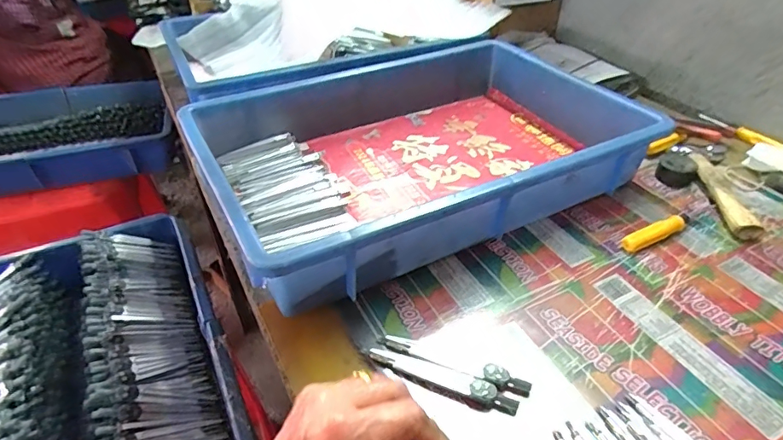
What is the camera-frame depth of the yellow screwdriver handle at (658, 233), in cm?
45.8
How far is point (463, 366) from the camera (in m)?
0.343
